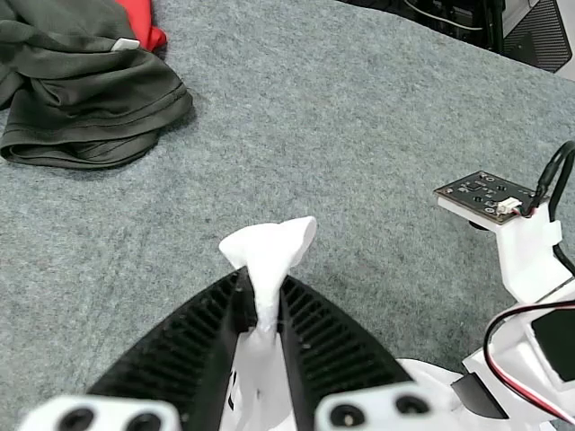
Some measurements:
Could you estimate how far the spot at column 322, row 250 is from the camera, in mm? 310
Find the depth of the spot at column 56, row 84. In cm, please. 27.4
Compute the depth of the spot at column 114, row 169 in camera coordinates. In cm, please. 30.5
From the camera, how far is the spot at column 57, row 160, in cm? 29.0
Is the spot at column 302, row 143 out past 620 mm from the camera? Nope.
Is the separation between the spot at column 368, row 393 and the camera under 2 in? Nope.
